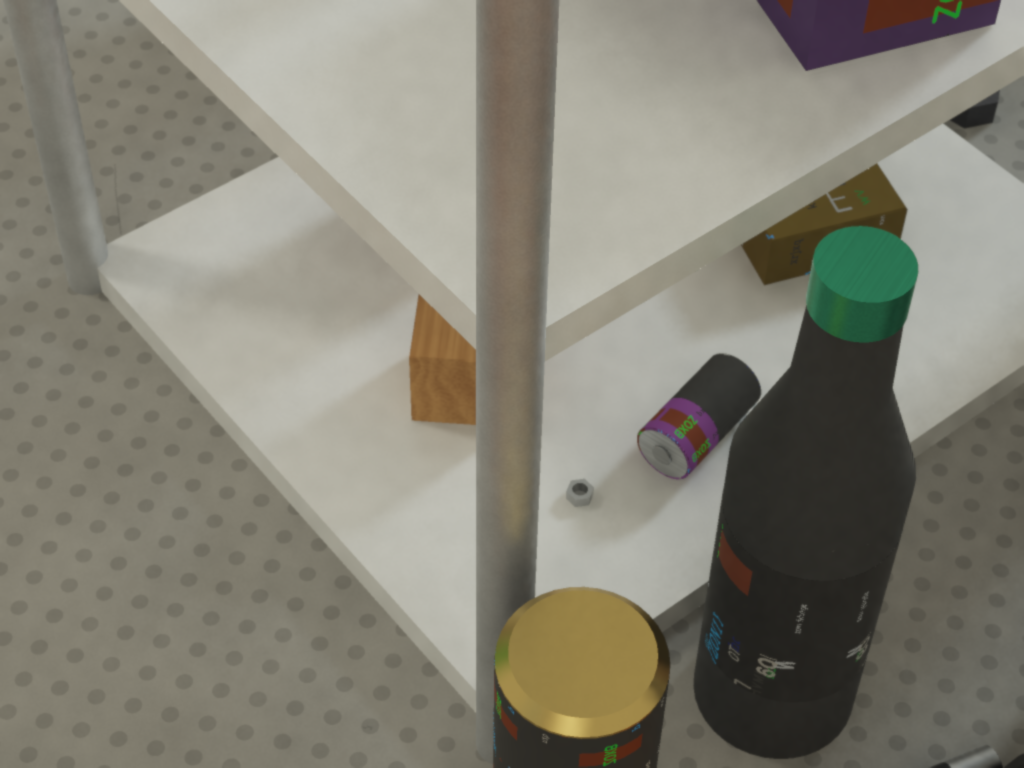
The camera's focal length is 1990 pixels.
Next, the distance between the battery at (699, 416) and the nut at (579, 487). 5.5 cm
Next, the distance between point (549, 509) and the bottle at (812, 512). 18.0 cm
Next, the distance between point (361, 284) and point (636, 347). 12.2 cm
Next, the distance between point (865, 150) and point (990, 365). 23.5 cm
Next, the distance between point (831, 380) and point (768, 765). 19.6 cm
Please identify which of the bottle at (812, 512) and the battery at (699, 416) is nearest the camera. The bottle
